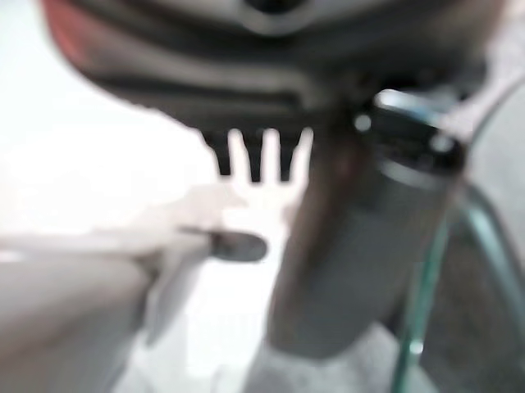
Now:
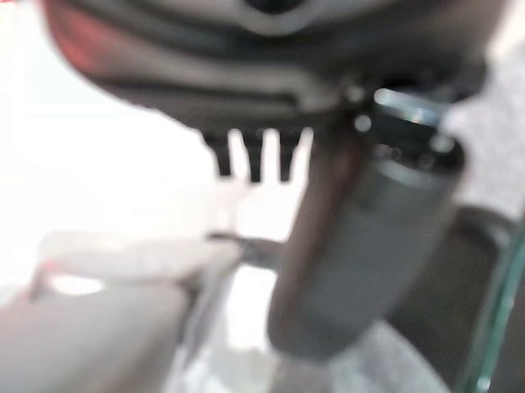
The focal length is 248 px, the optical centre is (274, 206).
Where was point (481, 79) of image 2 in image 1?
on the gripper
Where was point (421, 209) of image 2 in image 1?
on the gripper
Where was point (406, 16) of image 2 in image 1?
on the gripper
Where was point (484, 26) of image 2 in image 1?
on the gripper
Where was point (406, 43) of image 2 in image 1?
on the gripper
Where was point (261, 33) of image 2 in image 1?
on the gripper
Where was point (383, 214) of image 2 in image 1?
on the gripper
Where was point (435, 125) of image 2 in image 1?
on the gripper
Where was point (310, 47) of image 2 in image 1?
on the gripper
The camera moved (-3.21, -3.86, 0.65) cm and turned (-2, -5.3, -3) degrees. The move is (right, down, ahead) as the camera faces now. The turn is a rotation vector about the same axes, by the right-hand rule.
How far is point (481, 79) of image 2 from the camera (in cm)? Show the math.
In image 1: it moves with the camera, so can't triangulate
Estimated depth ≈ 4.7 cm
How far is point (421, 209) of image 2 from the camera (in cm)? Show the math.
In image 1: it moves with the camera, so can't triangulate
Estimated depth ≈ 4.8 cm
